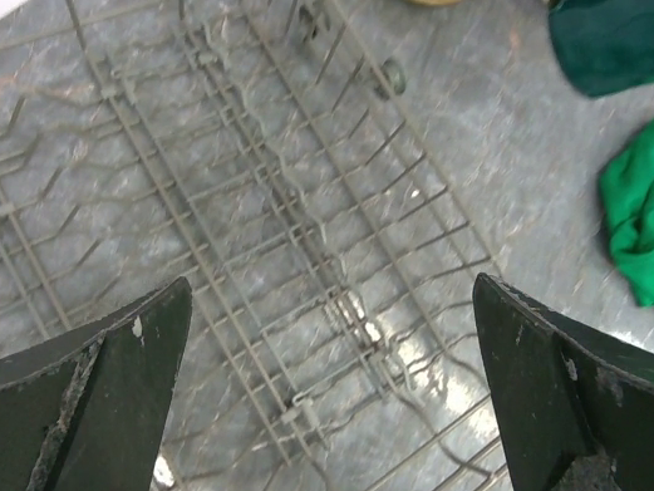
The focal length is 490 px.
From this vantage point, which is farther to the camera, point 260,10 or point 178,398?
point 260,10

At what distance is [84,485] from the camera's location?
0.089 meters

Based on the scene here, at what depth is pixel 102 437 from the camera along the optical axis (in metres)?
0.095

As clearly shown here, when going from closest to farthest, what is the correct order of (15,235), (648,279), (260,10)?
(15,235), (260,10), (648,279)

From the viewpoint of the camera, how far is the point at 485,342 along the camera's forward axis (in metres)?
0.139

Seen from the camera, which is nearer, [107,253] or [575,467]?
[575,467]

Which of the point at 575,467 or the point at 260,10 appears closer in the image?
the point at 575,467

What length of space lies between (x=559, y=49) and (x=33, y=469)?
0.351 metres

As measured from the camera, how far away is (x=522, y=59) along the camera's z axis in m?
0.524

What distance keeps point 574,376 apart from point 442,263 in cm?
36.3

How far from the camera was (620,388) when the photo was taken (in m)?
0.073

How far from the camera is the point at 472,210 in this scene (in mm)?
466

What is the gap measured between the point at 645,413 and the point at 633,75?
30.7cm

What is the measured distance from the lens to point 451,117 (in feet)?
1.583

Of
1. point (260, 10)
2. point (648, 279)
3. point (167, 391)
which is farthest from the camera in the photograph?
point (648, 279)

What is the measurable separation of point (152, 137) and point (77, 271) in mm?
119

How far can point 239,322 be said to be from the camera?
0.388 m

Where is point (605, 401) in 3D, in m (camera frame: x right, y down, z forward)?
(0.044, 0.025, 0.078)

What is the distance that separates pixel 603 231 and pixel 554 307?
107 millimetres

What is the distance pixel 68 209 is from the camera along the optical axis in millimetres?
371

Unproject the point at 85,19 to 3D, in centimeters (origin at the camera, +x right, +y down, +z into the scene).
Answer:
(-19.9, -18.7, 40.1)

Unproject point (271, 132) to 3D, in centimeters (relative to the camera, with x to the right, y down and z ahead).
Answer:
(-4.8, -9.9, 42.8)

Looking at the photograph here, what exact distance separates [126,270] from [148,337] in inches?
10.96
